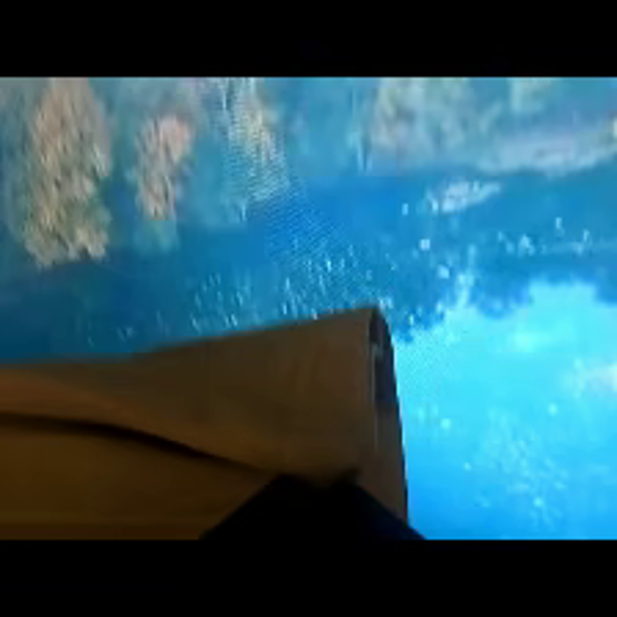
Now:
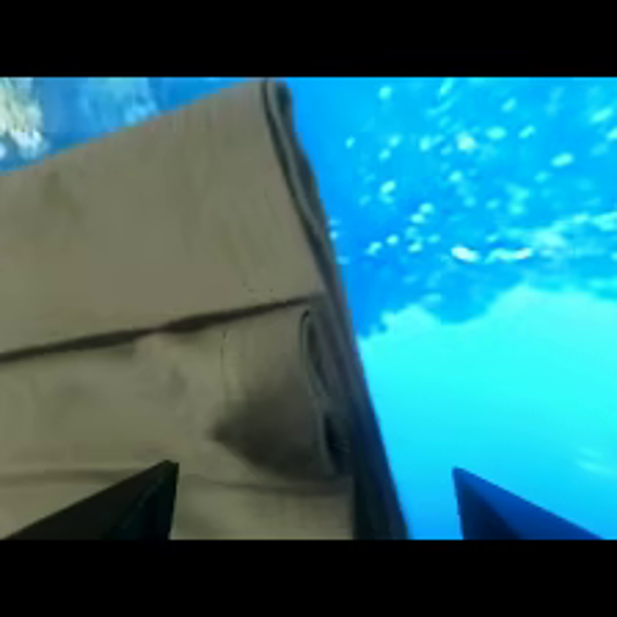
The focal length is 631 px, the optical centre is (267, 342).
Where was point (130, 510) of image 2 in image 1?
on the gripper
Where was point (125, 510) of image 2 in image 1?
on the gripper
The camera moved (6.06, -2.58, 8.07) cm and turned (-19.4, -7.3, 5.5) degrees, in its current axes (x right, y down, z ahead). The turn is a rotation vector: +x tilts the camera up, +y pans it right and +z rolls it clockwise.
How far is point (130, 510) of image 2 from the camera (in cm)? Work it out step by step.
Same point in image 1: it moves with the camera, so can't triangulate
Depth by eye ≈ 13.1 cm
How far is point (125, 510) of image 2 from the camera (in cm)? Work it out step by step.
Same point in image 1: it moves with the camera, so can't triangulate
Depth by eye ≈ 12.9 cm
